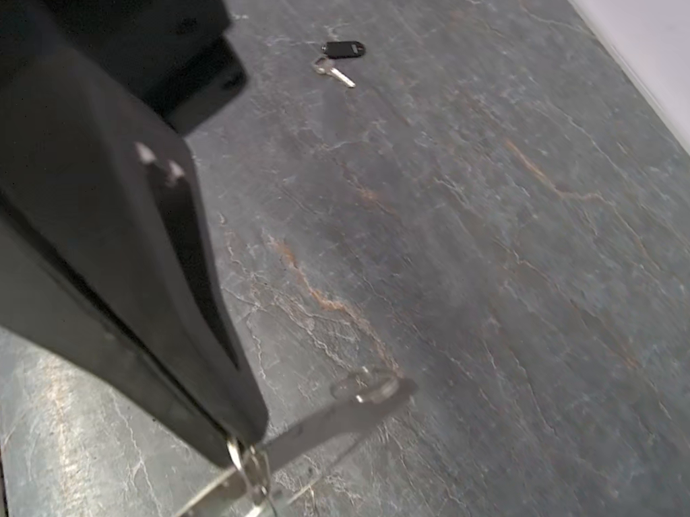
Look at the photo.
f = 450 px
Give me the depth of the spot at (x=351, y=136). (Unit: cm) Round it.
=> 47cm
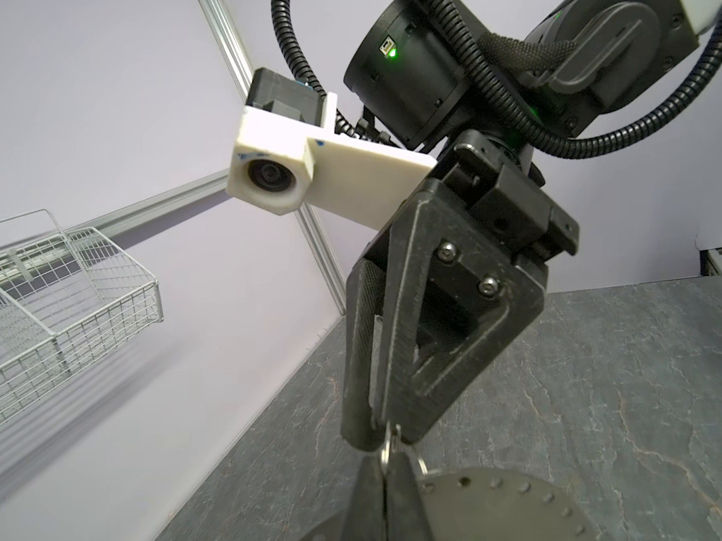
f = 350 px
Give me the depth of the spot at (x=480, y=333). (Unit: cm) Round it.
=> 13cm
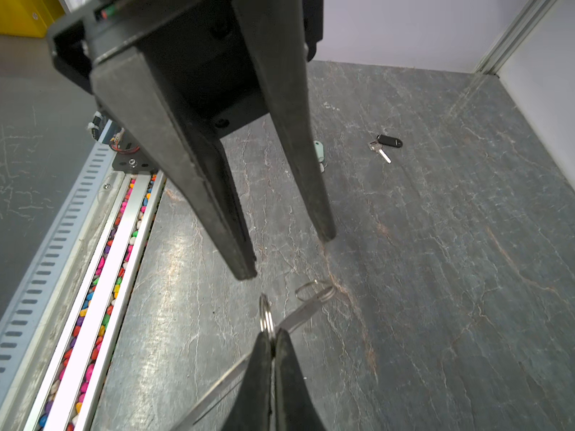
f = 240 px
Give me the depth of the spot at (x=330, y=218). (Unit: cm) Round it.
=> 9cm
